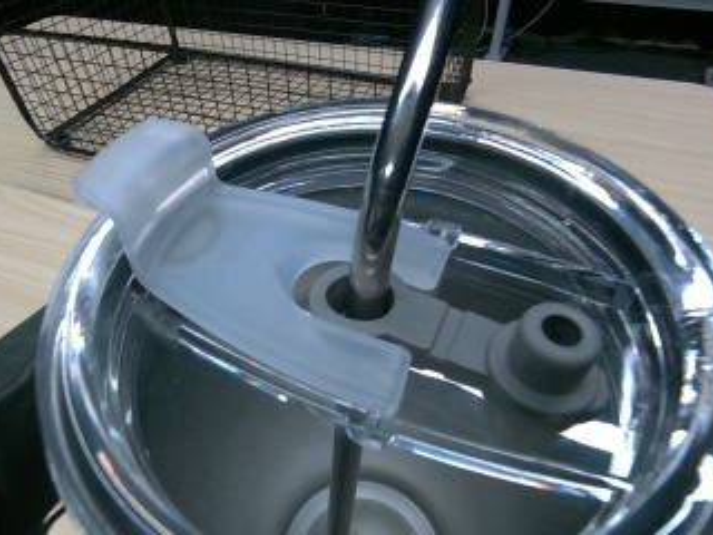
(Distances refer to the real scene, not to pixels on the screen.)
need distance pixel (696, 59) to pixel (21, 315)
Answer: About 224.8 cm.
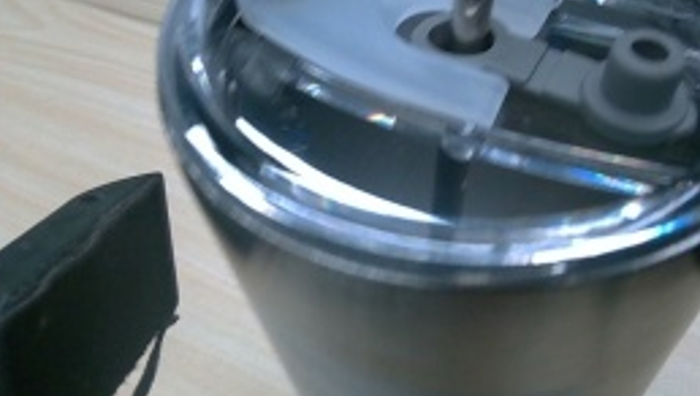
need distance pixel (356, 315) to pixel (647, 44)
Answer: About 5.1 cm.
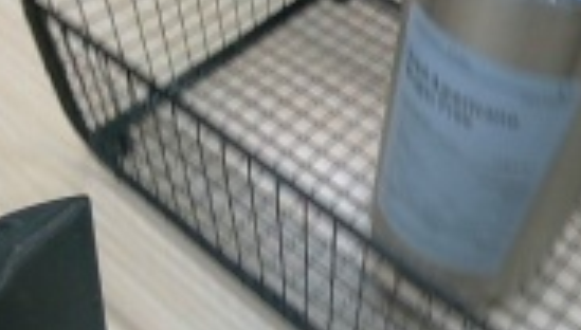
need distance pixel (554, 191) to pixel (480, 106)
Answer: About 5.1 cm.
